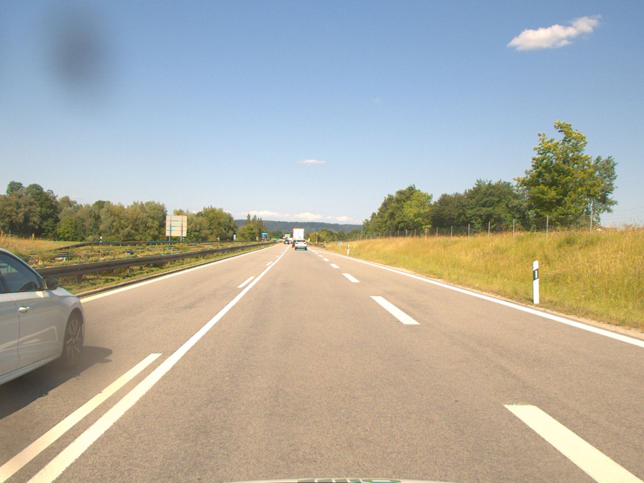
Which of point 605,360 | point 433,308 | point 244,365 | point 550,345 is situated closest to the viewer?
point 244,365

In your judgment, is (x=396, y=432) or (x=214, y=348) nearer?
(x=396, y=432)

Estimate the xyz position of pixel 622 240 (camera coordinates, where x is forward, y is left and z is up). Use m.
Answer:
(25.08, -11.54, 0.02)

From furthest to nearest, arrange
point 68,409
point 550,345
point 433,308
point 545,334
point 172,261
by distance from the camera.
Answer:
point 172,261, point 433,308, point 545,334, point 550,345, point 68,409

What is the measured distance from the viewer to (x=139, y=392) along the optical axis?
21.4 feet

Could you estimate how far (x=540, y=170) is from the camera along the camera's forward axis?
4036 cm

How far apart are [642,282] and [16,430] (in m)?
17.9

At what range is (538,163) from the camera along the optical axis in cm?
4044

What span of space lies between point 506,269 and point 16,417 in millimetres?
25885

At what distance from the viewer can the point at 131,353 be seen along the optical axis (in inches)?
342

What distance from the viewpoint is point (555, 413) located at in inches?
228

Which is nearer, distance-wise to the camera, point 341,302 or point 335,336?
point 335,336

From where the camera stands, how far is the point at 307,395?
638 cm

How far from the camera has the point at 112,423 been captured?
5.41m

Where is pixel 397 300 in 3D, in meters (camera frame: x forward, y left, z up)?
(16.73, -1.94, -1.44)

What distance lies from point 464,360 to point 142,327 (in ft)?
18.8

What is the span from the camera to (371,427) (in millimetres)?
5309

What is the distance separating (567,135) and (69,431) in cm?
3880

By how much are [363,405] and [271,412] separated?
887mm

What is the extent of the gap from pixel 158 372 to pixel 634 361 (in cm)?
605

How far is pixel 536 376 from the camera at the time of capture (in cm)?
741

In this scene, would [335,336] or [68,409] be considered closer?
[68,409]

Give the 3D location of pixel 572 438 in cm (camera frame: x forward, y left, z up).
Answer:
(513, -196, -147)
